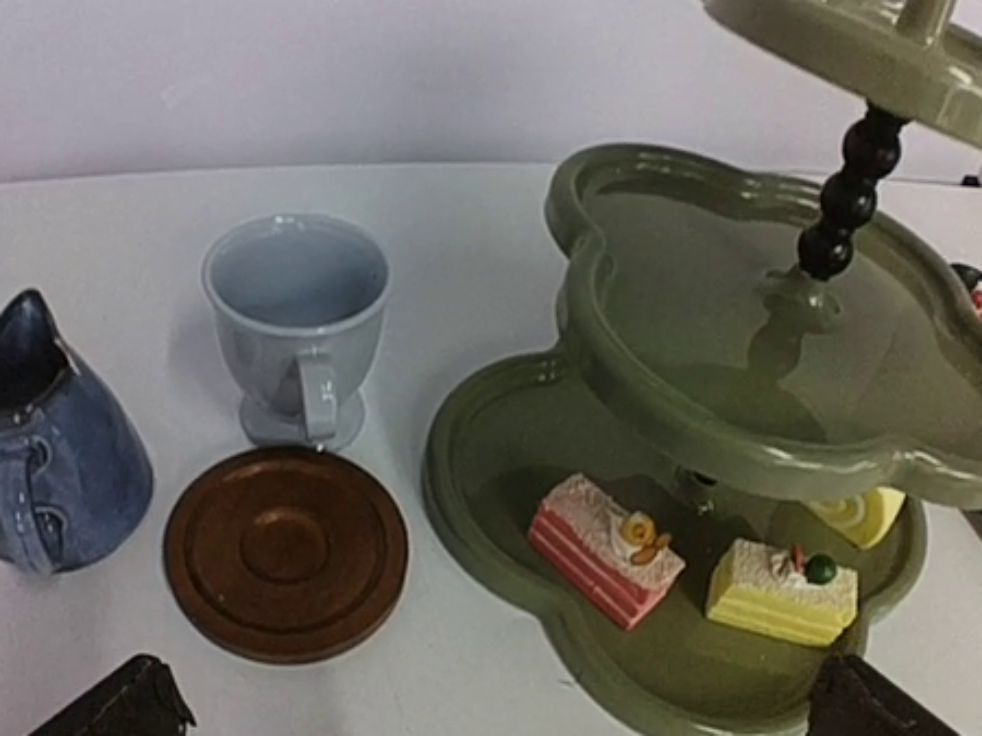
If the brown round saucer at (286,547) swapped spots with whatever lies at the centre of the frame, would the brown round saucer at (286,547) head left or right?

Right

If the left half of the photo were blacked out, could you still see the pale grey-blue cup?

No

